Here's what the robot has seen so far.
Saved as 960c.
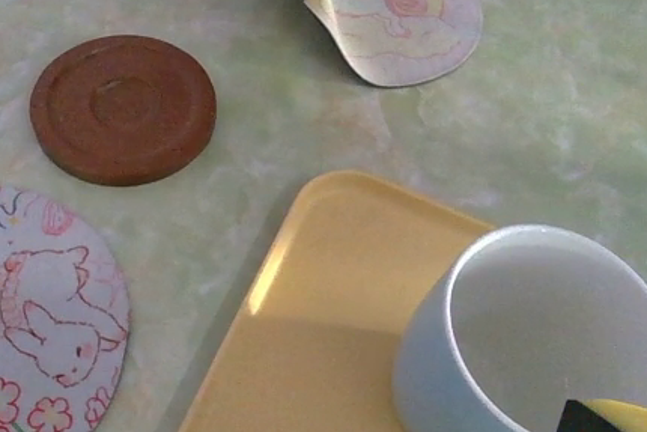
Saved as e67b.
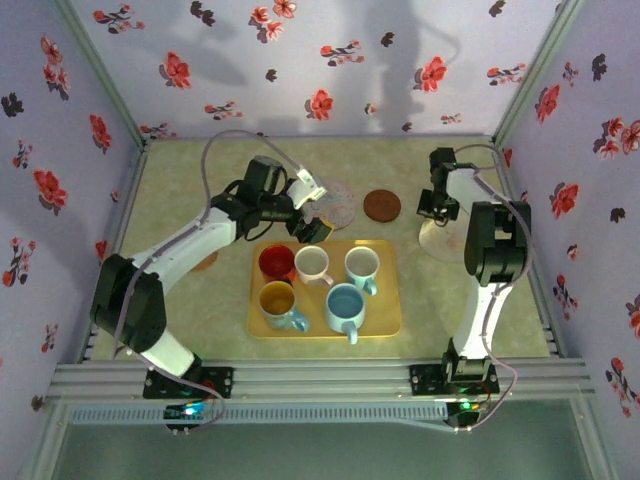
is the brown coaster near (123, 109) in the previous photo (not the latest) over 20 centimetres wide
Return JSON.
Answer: {"estimate": false}
